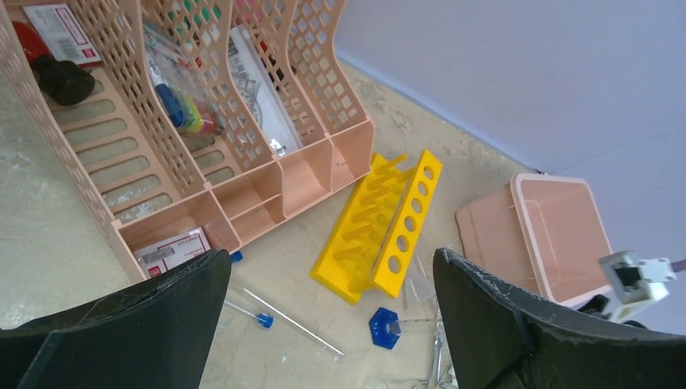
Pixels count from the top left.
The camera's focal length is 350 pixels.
Q1. Looking at this photo, what's the depth of the surface at (477, 162)? Answer in a sentence.
A1. The surface at (477, 162) sits about 29.9 inches away.

Q2. Does the surface at (216, 222) appear closer to the camera than the surface at (158, 346) in this picture?
A2. no

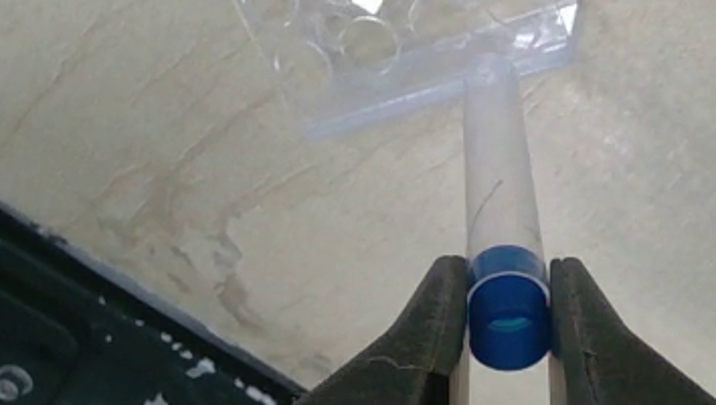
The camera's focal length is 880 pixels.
Q3. Looking at this photo, what's the depth of the surface at (172, 13)? Answer in a sentence.
A3. The surface at (172, 13) sits about 10.4 inches away.

Q4. Does the surface at (156, 383) appear closer to the camera than the surface at (708, 219) in this picture?
A4. no

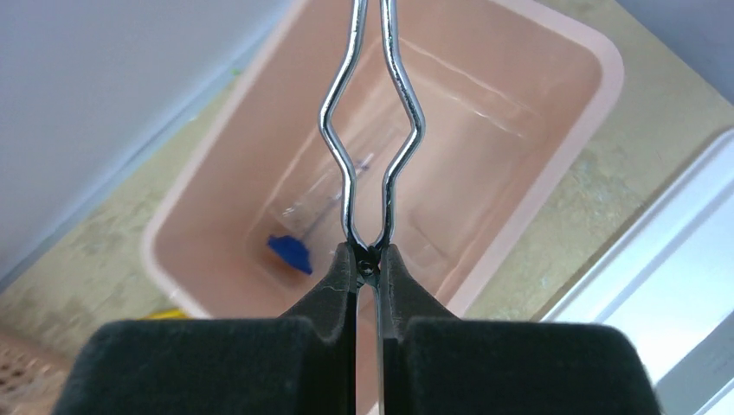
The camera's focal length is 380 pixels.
Q5. Looking at this photo, what's the depth of the surface at (165, 143)? Answer in a sentence.
A5. The surface at (165, 143) sits about 17.8 inches away.

Q6. Does the surface at (573, 334) appear closer to the camera than the surface at (472, 48) in this picture?
A6. yes

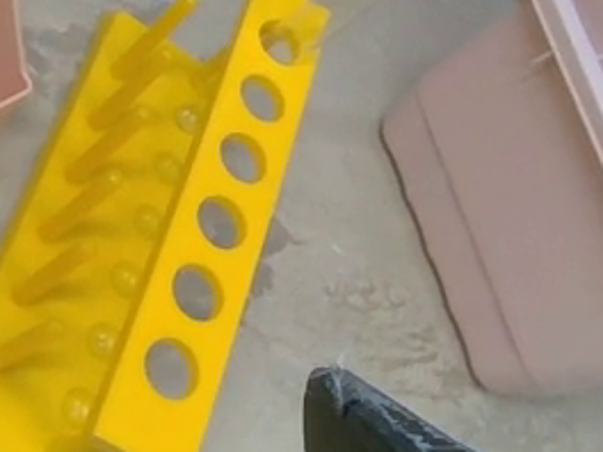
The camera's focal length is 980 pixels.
Q7. Looking at this photo, what's the depth of the surface at (227, 441)? Answer in a sentence.
A7. The surface at (227, 441) sits about 17.7 inches away.

